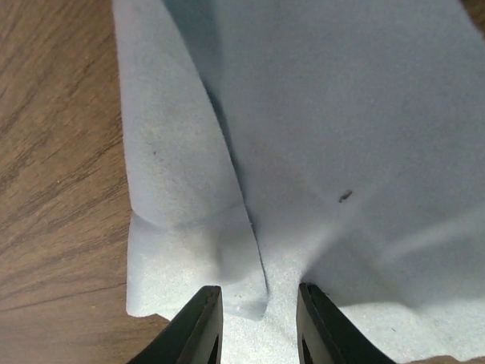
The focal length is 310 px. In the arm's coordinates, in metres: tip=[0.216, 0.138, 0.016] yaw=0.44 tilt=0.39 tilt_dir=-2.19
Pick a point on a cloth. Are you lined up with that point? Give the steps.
Cloth: at (370, 104)
Going straight down, the gripper lands at: (264, 291)
Gap right in the picture: about 0.019 m
Gap up in the picture: about 0.063 m
Picture right, in the arm's axes = (cos(yaw), sin(yaw)) = (cos(0.44), sin(0.44)) = (0.905, 0.426)
Picture up, in the arm's axes = (-sin(yaw), cos(yaw)) = (-0.426, 0.905)
Move = gap right * picture right + gap up * picture up = 0.019 * (0.905, 0.426) + 0.063 * (-0.426, 0.905) = (-0.010, 0.065) m
Goal = tip + move = (0.216, 0.138) + (-0.010, 0.065) = (0.206, 0.203) m
Length of the move = sqrt((-0.010)^2 + 0.065^2) = 0.066 m
Lined up (within 0.02 m)? 0.066 >= 0.02, so no
